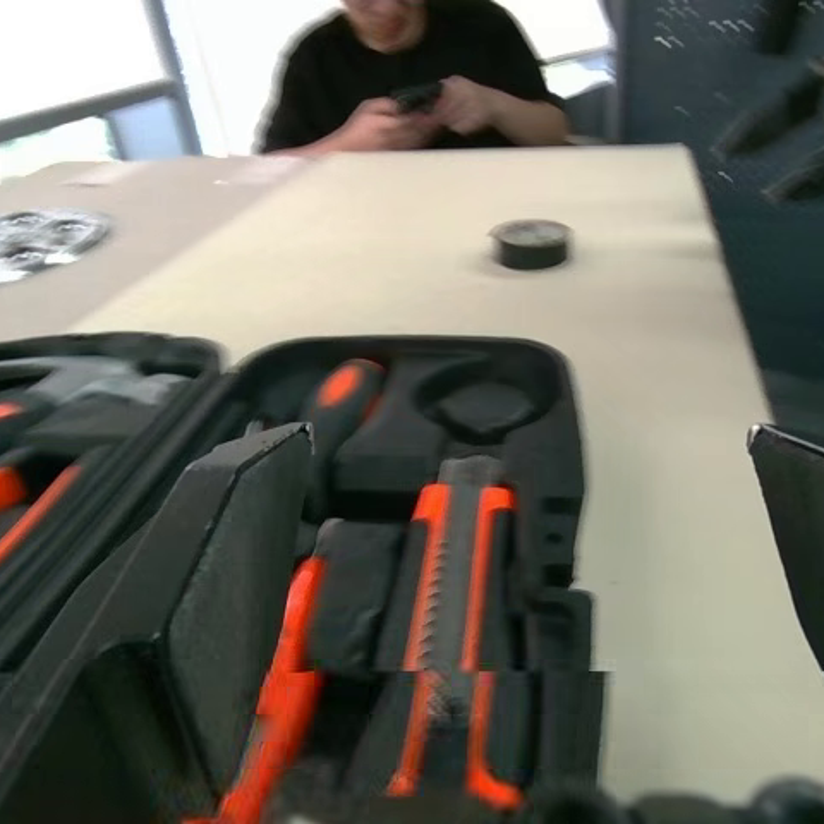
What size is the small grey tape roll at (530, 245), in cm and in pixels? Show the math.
Actual size ≈ 4.5 cm
Opposite edges: (496, 245), (569, 245)
Size in pixels = 569 - 496 = 73 px
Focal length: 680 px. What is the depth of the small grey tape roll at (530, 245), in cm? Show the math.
Distance = focal length * actual size / size in pixels = 680 * 4.5 / 73 = 41.9 cm
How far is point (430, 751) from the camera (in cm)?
13.3
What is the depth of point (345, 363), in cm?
27.8
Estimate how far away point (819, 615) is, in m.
0.082
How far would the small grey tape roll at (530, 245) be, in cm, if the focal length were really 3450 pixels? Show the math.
Distance = focal length * actual size / size in pixels = 3450 * 4.5 / 73 = 212.7 cm
